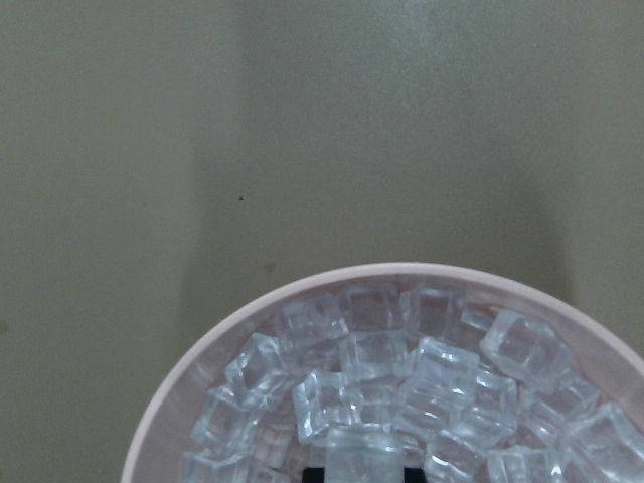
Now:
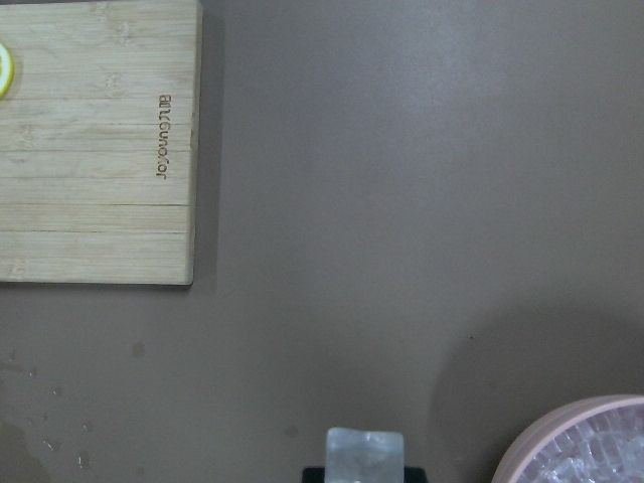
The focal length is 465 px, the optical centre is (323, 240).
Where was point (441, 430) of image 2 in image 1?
[196, 327]
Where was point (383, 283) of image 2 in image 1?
[118, 116]
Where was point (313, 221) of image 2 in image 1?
[19, 25]
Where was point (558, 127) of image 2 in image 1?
out of view
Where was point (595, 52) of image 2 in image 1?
out of view
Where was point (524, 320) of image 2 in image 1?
[317, 172]
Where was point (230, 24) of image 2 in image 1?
out of view
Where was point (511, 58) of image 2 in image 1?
out of view
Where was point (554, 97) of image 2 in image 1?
out of view
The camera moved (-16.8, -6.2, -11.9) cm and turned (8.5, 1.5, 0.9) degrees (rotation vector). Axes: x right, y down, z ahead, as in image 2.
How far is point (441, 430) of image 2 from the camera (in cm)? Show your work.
In image 1: (196, 327)
Lens distortion: small
Corrected for the turn = (196, 327) rotated by (-8.5, -1.5, -0.9) degrees = (179, 404)
Disparity in x = 179 - 441 = -262 px
Pixels from centre = 179 - 323 = -144 px
Depth = (focal length · move right - pixels from centre · move ahead) / disparity = (465 · (-16.8) - (-144) · (-11.9)) / (-262) = (-7812 - 1713.6) / (-262) = -9525.6 / (-262) = 36.4 cm
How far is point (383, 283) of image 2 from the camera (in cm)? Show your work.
In image 1: (118, 116)
Lens distortion: small
Corrected for the turn = (118, 116) rotated by (-8.5, -1.5, -0.9) degrees = (108, 190)
Disparity in x = 108 - 383 = -275 px
Pixels from centre = 108 - 323 = -215 px
Depth = (focal length · move right - pixels from centre · move ahead) / disparity = (465 · (-16.8) - (-215) · (-11.9)) / (-275) = (-7812 - 2558.5) / (-275) = -10370.5 / (-275) = 37.7 cm
